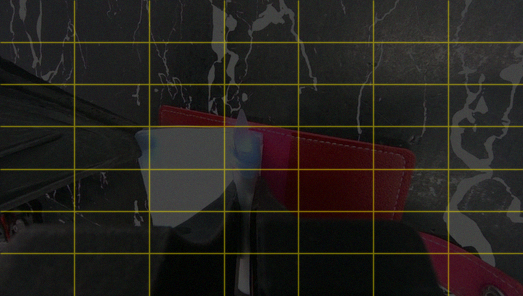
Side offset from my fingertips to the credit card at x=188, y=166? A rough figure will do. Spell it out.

left: four centimetres

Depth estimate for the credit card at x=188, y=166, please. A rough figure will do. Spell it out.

sixteen centimetres

